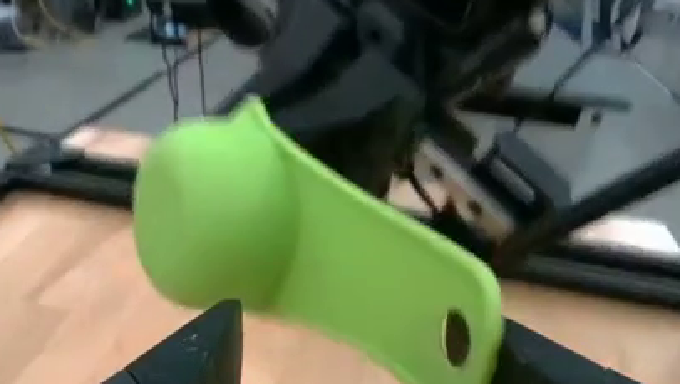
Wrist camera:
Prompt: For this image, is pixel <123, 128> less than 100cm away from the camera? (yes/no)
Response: no

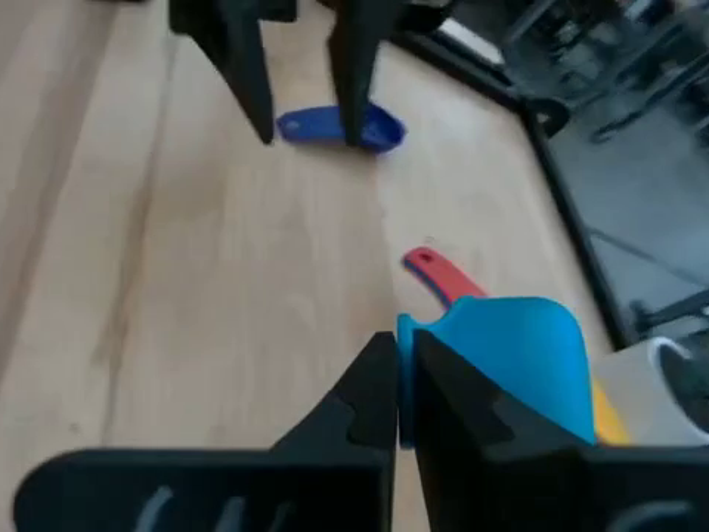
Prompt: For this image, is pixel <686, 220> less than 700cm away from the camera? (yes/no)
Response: yes

